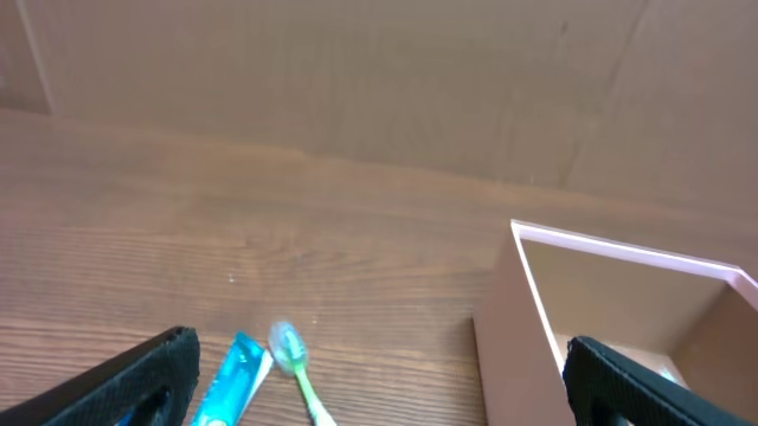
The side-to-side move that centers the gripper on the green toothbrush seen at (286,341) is 2.5 inches left.
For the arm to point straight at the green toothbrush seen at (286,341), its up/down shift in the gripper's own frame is 4.9 inches down.
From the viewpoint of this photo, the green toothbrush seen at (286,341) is 10.5 inches away.
